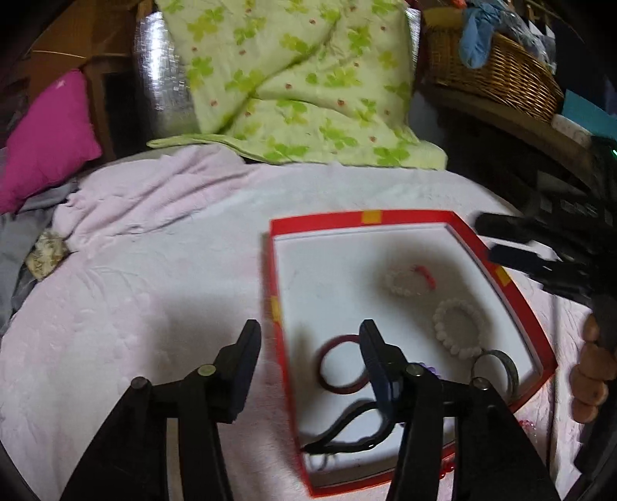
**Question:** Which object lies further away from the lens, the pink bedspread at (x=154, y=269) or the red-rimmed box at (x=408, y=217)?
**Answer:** the red-rimmed box

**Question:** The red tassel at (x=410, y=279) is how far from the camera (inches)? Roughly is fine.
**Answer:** approx. 9 in

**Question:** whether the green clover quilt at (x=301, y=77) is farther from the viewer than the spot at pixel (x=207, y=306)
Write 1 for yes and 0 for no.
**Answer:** 1

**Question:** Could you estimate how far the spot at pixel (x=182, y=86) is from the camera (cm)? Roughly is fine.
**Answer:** approx. 54 cm

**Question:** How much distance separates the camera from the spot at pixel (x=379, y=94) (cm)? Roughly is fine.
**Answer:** approx. 58 cm

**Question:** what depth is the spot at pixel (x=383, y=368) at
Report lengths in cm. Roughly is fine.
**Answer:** approx. 8 cm

